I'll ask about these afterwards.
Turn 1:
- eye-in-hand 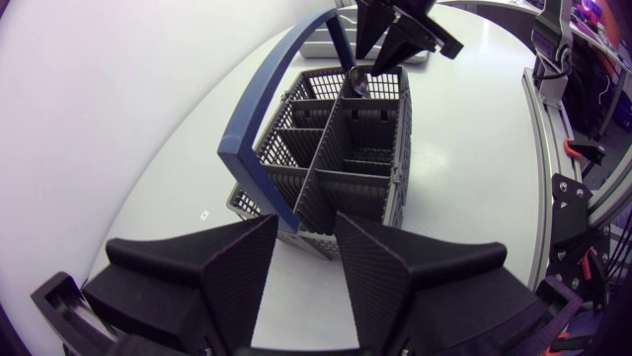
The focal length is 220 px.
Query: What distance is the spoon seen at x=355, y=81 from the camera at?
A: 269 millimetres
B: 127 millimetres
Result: A: 269 millimetres
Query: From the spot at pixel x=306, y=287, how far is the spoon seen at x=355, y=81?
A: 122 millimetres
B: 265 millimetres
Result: B: 265 millimetres
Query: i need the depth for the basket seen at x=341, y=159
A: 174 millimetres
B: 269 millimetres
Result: B: 269 millimetres
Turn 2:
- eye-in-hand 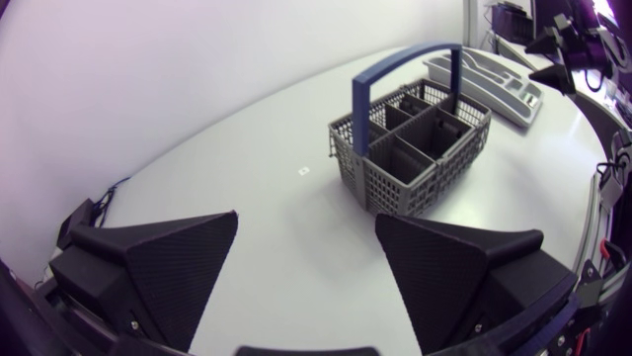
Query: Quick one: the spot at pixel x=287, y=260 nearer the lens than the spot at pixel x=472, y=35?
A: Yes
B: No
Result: A: Yes
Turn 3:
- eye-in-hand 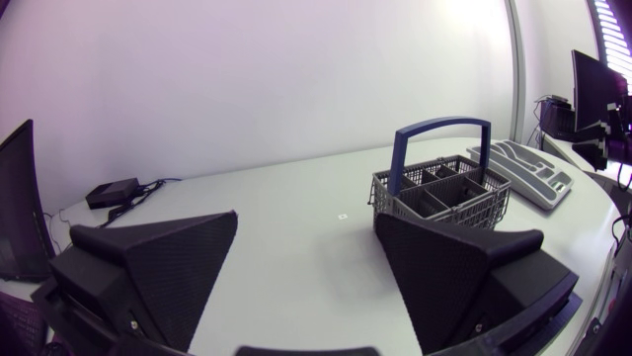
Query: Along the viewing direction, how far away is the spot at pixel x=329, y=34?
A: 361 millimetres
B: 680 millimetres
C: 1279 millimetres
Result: B: 680 millimetres
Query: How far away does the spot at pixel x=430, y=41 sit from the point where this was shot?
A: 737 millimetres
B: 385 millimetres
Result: A: 737 millimetres
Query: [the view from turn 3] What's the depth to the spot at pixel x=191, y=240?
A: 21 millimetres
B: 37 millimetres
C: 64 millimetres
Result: C: 64 millimetres
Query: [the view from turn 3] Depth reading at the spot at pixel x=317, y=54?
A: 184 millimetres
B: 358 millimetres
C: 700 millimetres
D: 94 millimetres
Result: C: 700 millimetres
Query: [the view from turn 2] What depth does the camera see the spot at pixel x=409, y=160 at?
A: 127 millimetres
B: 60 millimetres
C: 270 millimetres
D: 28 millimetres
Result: C: 270 millimetres
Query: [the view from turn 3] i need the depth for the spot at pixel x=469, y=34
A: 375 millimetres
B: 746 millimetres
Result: B: 746 millimetres
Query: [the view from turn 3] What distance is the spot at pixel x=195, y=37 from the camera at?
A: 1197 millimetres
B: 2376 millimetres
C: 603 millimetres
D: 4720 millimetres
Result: C: 603 millimetres
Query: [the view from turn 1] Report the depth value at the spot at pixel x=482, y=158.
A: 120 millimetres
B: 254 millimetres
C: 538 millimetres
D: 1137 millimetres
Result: B: 254 millimetres
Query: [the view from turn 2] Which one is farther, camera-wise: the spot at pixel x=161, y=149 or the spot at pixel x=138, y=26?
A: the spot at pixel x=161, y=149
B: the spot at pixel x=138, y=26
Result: A: the spot at pixel x=161, y=149
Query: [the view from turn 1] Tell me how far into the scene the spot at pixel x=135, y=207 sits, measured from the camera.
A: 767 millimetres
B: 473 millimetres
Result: B: 473 millimetres
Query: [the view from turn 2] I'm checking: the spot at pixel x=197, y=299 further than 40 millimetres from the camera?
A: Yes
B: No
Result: A: Yes
